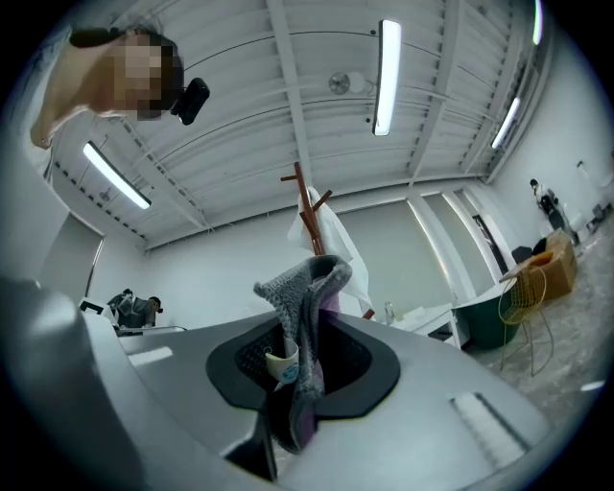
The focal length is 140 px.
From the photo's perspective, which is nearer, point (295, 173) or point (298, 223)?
point (298, 223)

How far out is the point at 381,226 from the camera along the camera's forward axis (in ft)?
6.754

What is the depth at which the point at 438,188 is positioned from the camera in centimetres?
219.9

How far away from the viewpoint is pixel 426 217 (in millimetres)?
1953

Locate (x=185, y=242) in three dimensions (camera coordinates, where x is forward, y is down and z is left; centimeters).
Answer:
(226.3, 3.4, 229.7)

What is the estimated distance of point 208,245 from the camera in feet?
7.084

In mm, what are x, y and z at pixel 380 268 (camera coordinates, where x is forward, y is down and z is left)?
(1734, 357, -940)

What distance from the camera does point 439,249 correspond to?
1737 millimetres

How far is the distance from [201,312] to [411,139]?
3930 millimetres

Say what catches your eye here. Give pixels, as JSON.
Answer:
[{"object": "rack", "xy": [309, 216]}, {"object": "cloth", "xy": [304, 335]}]

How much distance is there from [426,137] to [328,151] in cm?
151.2

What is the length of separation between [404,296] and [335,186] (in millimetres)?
1819

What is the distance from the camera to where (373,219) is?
214.5 cm

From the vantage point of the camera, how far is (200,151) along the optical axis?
4.294 feet

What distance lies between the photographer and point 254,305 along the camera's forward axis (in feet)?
4.879

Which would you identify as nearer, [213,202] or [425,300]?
[425,300]

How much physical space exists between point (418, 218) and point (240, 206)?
3.000 metres

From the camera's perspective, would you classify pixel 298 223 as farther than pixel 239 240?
No
